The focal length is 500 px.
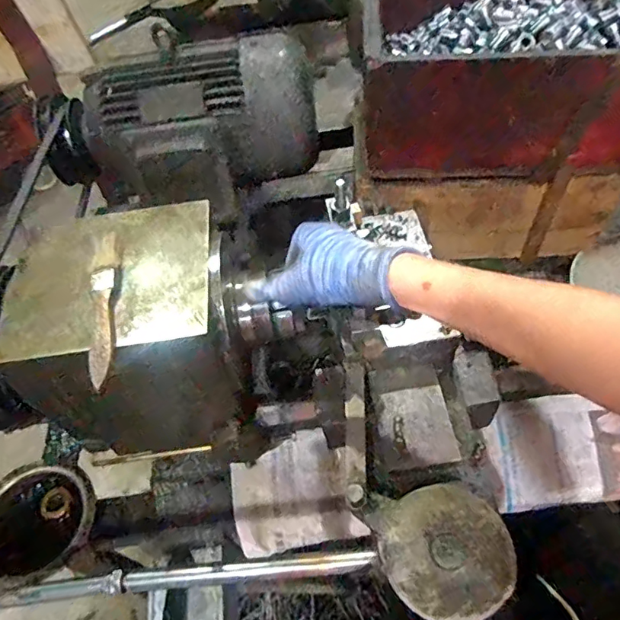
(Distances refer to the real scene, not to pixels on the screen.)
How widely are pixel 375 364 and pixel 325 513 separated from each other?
0.211 meters

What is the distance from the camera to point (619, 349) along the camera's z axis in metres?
0.291

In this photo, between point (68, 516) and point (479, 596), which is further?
point (68, 516)

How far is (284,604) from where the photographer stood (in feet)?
3.483

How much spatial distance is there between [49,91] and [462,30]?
67.9 cm

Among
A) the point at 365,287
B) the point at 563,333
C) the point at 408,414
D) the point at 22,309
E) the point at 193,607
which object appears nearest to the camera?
the point at 563,333

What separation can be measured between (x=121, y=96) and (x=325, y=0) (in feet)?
2.287

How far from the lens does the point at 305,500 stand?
1.930 feet

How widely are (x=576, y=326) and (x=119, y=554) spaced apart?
1.762 ft

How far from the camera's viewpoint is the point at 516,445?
578 millimetres

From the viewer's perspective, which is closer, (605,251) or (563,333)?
(563,333)

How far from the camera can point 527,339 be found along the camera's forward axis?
0.323 m

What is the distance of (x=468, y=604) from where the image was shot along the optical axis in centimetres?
37.2

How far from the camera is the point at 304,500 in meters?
0.589

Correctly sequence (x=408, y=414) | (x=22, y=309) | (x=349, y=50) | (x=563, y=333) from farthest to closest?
(x=349, y=50), (x=408, y=414), (x=22, y=309), (x=563, y=333)

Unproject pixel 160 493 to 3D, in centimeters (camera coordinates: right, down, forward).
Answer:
(-18.4, 22.6, 61.5)

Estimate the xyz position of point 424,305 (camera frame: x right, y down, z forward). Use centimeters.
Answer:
(8.2, -0.3, 35.6)

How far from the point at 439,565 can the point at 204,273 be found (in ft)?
0.984

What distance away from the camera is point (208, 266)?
42.5cm

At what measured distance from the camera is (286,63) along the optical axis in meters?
0.660

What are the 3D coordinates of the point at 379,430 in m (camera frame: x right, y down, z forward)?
(0.065, 0.113, 0.467)

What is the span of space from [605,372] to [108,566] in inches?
21.34
